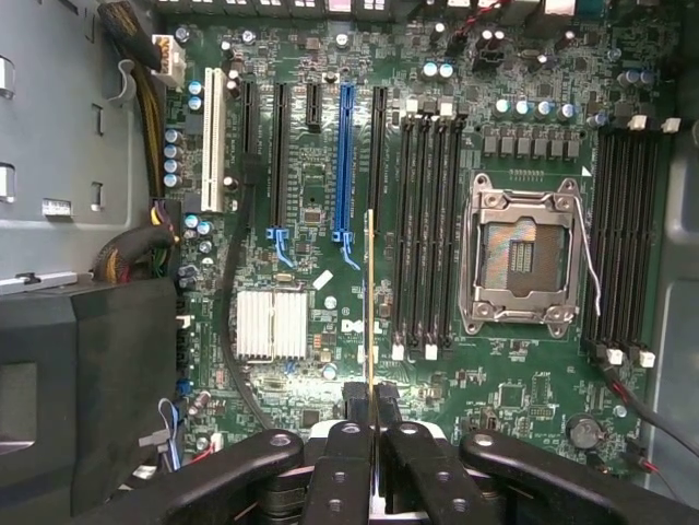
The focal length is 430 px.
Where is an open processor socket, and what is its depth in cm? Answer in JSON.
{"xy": [521, 257], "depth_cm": 27.5}
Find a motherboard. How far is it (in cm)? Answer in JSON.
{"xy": [523, 405], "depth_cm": 28.5}
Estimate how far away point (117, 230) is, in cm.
23.8
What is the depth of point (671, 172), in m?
0.273
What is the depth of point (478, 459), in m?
0.097
